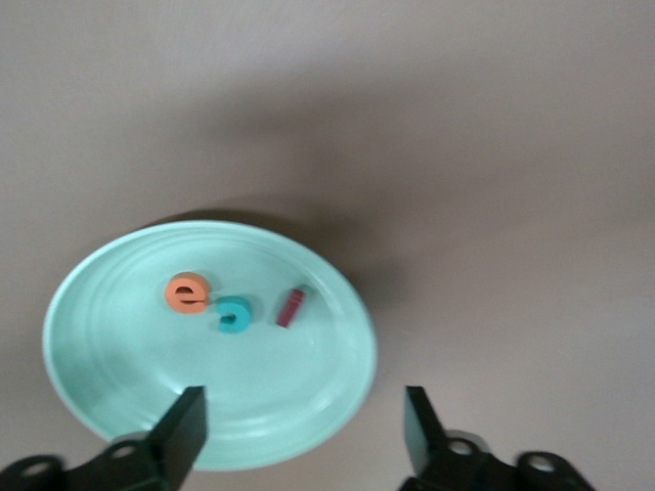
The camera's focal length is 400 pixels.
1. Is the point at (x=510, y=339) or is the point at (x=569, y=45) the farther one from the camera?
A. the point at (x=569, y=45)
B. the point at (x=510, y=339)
B
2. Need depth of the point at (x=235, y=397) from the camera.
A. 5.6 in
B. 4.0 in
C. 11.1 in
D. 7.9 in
C
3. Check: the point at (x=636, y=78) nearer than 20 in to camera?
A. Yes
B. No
A
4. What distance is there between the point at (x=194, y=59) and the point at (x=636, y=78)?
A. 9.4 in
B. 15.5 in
A
